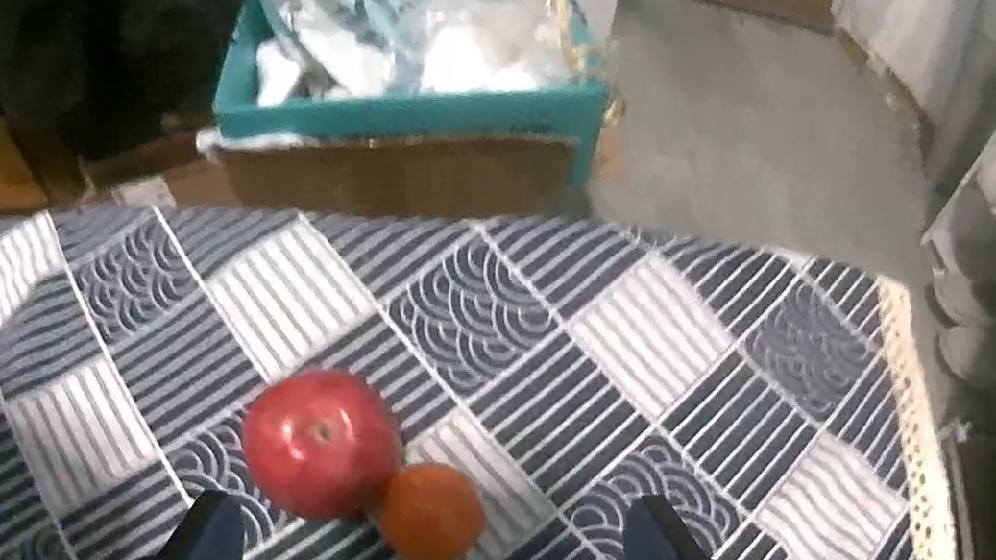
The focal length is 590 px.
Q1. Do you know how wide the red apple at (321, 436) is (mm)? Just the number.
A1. 67

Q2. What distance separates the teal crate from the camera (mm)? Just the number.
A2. 473

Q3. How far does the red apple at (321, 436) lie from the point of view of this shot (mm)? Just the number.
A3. 241

